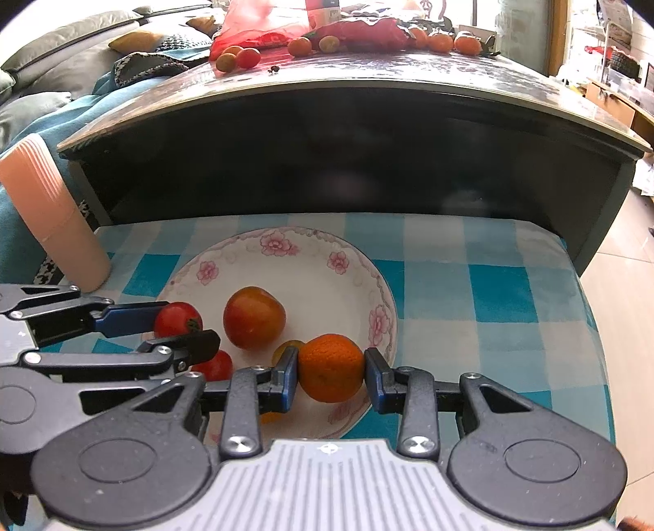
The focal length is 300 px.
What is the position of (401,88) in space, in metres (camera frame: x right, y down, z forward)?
(0.050, -0.133, 0.172)

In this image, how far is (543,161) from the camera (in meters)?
0.196

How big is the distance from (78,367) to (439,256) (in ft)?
0.839

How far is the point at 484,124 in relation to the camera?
0.185 metres

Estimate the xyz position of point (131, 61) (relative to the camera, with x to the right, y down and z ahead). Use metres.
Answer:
(-0.426, -0.481, 0.417)

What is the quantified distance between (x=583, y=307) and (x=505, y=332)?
0.300 ft

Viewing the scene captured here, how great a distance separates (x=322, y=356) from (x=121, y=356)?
0.086 m

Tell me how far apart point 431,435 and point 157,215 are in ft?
1.195

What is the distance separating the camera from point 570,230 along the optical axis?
24.2cm

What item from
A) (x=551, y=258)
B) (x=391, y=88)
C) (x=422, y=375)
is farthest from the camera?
(x=551, y=258)

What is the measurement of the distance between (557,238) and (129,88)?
70.6 centimetres

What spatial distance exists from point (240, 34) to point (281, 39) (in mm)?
90

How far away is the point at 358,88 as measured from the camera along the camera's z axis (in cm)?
17.9

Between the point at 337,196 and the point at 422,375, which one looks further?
the point at 337,196

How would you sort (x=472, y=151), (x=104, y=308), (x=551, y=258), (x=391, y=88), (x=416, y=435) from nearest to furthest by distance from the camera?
1. (x=416, y=435)
2. (x=104, y=308)
3. (x=391, y=88)
4. (x=472, y=151)
5. (x=551, y=258)

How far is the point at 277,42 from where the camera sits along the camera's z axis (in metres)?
0.482

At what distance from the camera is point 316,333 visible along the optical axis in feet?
0.684

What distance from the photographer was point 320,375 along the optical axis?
0.125 metres

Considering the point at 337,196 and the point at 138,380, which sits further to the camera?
the point at 337,196

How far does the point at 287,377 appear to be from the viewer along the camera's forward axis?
0.340 feet

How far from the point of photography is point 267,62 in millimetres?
292

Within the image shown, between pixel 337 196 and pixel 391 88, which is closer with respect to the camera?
pixel 391 88

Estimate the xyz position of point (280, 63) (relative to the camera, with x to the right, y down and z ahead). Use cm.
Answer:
(-5.3, -24.1, 26.8)
